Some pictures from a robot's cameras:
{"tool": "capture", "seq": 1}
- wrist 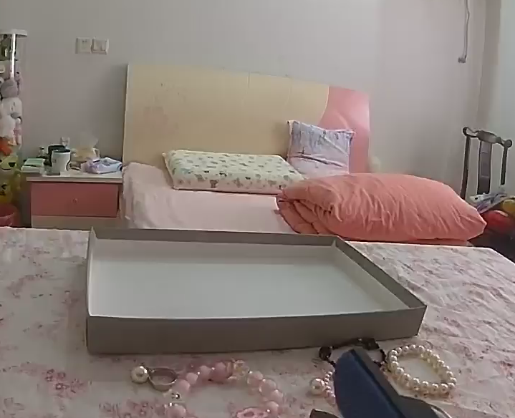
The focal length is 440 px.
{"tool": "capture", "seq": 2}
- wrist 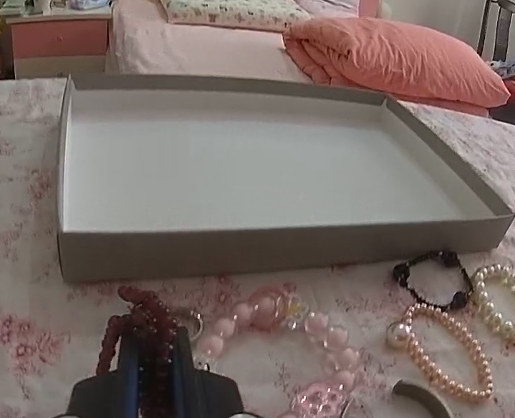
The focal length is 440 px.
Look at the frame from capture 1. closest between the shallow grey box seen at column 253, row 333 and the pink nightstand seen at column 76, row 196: the shallow grey box
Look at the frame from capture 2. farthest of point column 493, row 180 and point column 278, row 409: point column 493, row 180
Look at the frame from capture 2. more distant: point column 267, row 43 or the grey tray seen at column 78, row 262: point column 267, row 43
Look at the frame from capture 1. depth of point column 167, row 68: 2.3 m
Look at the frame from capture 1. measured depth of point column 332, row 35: 2.6 m
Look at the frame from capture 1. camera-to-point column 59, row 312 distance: 0.4 m
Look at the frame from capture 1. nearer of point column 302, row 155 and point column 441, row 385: point column 441, row 385
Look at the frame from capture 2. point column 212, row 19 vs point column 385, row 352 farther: point column 212, row 19
